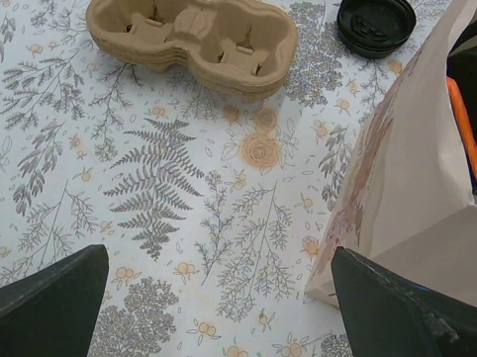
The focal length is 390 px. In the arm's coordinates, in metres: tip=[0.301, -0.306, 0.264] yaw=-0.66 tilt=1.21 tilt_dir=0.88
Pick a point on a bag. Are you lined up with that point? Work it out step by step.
Bag: pixel (408, 213)
Where the gripper would land if it went straight down: (200, 309)
Offset right in the image ≈ 0.083 m
Offset up in the image ≈ 0.023 m
Image right, in the arm's axes = (cos(yaw), sin(yaw)) = (cos(-0.66), sin(-0.66)) = (0.790, -0.613)
Image up, in the arm's axes = (-sin(yaw), cos(yaw)) = (0.613, 0.790)
Move = offset right × image right + offset up × image up = 0.083 × (0.790, -0.613) + 0.023 × (0.613, 0.790) = (0.080, -0.033) m
New position = tip + move = (0.301, -0.306) + (0.080, -0.033) = (0.381, -0.339) m
Distance to move = √(0.080² + (-0.033)²) = 0.087 m
Lined up (within 0.02 m)? 0.087 ≥ 0.02, so no
